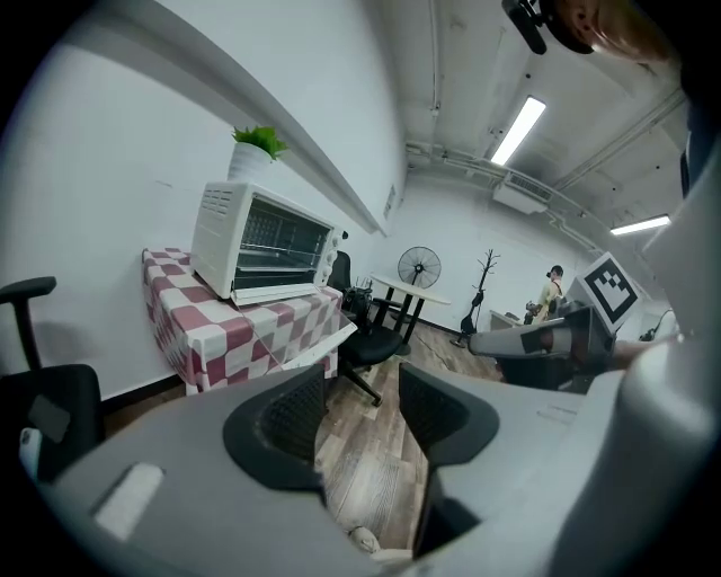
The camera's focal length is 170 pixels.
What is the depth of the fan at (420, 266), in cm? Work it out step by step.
Real size ≈ 76.3 cm
Opposite edges: (400, 260), (440, 273)
Size in pixels = √((440 - 400)² + (273 - 260)²) = 42 px
Depth = focal length · real size / size in pixels = 170 · 76.3 / 42 = 308.8 cm
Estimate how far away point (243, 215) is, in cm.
28.4
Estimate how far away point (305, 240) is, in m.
0.62
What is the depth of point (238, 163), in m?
0.30
